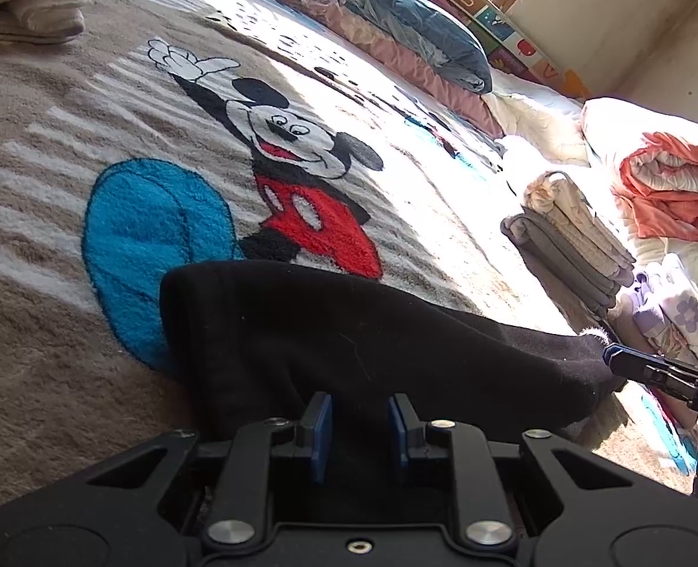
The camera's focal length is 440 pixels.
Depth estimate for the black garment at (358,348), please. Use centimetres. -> Its depth is about 18.3 cm.
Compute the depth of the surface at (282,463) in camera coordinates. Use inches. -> It's 3.6 in away.
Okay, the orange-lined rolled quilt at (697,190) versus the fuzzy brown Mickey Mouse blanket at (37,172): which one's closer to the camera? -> That's the fuzzy brown Mickey Mouse blanket.
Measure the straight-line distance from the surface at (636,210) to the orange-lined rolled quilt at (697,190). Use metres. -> Best guess: 0.194 m.
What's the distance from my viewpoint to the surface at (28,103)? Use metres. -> Depth: 0.177 m.
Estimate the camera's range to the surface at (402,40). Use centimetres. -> Approximately 110.4 cm.
